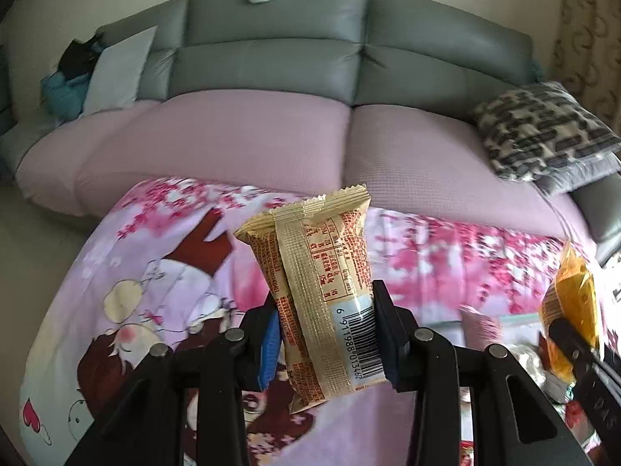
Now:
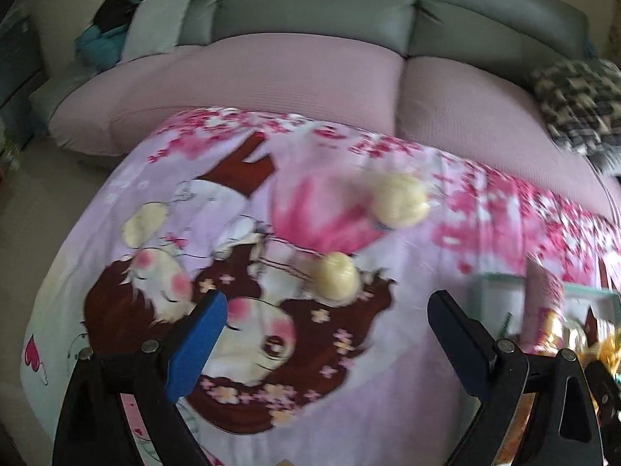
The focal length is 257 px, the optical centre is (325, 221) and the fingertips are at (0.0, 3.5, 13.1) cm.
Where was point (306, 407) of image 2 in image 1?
[284, 449]
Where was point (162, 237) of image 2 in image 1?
[141, 314]
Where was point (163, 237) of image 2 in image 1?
[142, 314]
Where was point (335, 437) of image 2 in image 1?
out of view
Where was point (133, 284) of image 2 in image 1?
[120, 356]
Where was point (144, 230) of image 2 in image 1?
[124, 308]
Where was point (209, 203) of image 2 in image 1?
[178, 282]
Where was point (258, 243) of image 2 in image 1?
[225, 316]
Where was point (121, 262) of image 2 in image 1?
[106, 335]
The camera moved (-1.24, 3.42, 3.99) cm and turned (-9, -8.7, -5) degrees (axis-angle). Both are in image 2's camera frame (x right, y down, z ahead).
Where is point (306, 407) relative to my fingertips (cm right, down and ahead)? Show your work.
In image 1: (284, 449)
Lens distortion: too large to triangulate
Depth ≈ 16.2 cm
Right of the camera ≈ -1.5 cm
Down from the camera ≈ 14.6 cm
From the fingertips = (right, down, depth) - fingertips = (-1.5, 14.6, 16.2) - (0.0, 3.5, 13.1) = (-1.5, 11.1, 3.1) cm
Between the fingers? no
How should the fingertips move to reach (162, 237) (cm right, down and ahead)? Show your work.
In image 1: (141, 314)
Lens distortion: too large to triangulate
Depth ≈ 23.0 cm
Right of the camera ≈ -17.2 cm
Down from the camera ≈ 1.7 cm
From the fingertips = (right, down, depth) - fingertips = (-17.2, 1.7, 23.0) - (0.0, 3.5, 13.1) = (-17.2, -1.8, 9.9) cm
Between the fingers? no
